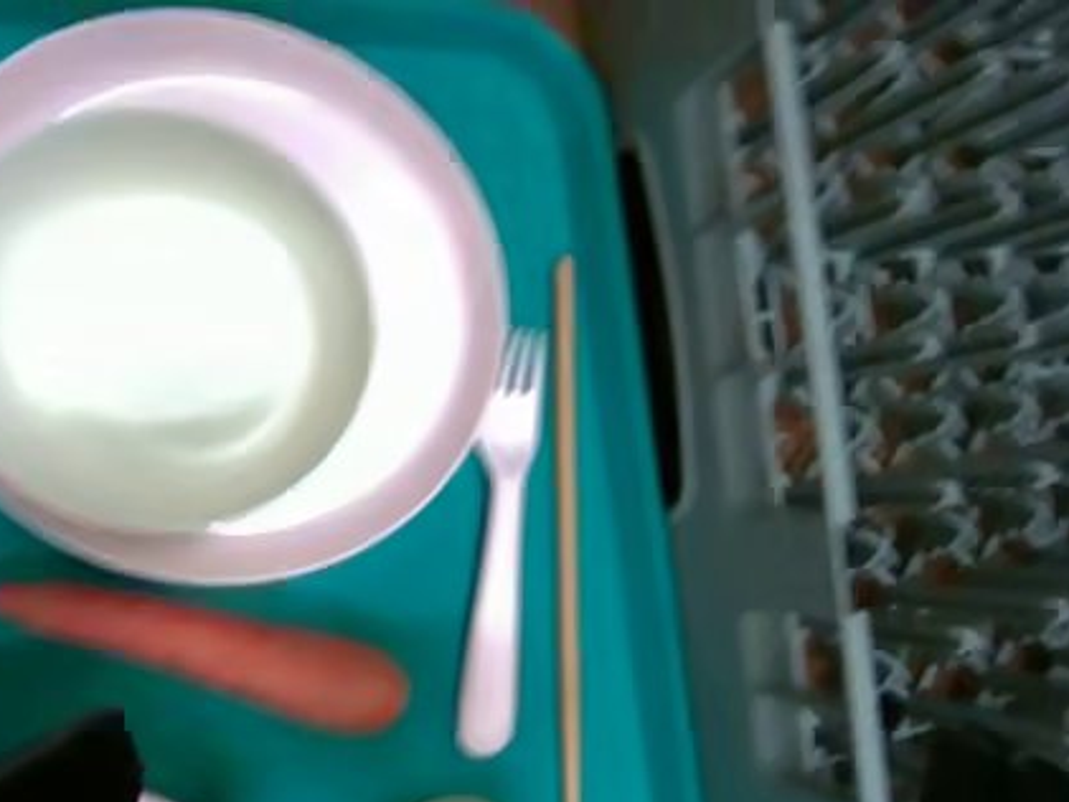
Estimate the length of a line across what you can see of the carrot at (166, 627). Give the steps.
Actual size ≈ 12.1 cm
Edges: (32, 583), (403, 707)
Apparent size = √((403 - 32)² + (707 - 583)²) = 391 px
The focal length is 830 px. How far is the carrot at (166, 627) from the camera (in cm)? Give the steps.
Depth = focal length × actual size / apparent size = 830 × 12.1 / 391 = 25.7 cm
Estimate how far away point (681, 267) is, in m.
0.310
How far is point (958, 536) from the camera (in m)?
0.373
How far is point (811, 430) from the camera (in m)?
0.276
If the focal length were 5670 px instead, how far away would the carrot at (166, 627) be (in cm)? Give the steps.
Depth = focal length × actual size / apparent size = 5670 × 12.1 / 391 = 175.5 cm
